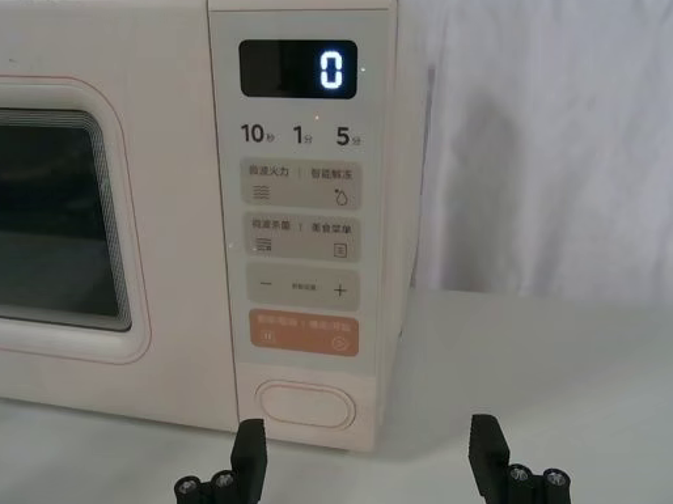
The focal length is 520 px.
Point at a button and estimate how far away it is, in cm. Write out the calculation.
Pixel: (307, 409)
Endpoints: (256, 398), (355, 410)
Apparent size = sqrt((355 - 256)^2 + (410 - 398)^2) = 100 px
Physical size: about 5.7 cm
Depth = focal length * physical size / apparent size = 520 * 5.7 / 100 = 29.6 cm
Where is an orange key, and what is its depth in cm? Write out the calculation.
Pixel: (303, 333)
Endpoints: (250, 327), (358, 338)
Apparent size = sqrt((358 - 250)^2 + (338 - 327)^2) = 109 px
Physical size: about 5.8 cm
Depth = focal length * physical size / apparent size = 520 * 5.8 / 109 = 27.7 cm
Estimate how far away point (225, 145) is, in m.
0.242
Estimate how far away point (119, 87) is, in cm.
24.2
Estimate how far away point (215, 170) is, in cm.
24.8
